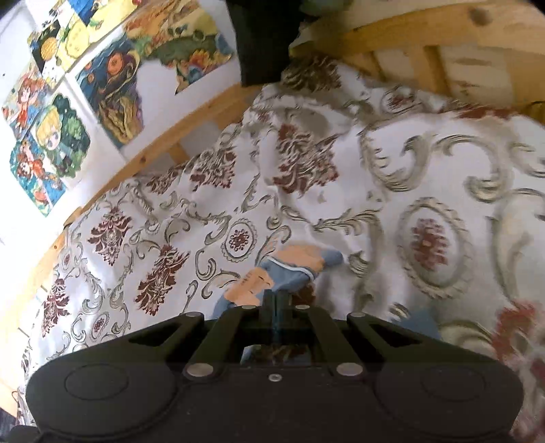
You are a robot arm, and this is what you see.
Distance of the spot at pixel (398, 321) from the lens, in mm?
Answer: 170 millimetres
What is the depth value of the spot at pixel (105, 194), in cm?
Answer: 71.0 centimetres
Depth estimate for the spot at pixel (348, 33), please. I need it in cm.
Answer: 39.9 centimetres
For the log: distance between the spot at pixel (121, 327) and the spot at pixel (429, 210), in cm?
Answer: 54.5 centimetres
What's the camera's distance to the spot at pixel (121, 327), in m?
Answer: 0.425 metres
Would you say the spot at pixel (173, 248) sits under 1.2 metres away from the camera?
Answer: yes
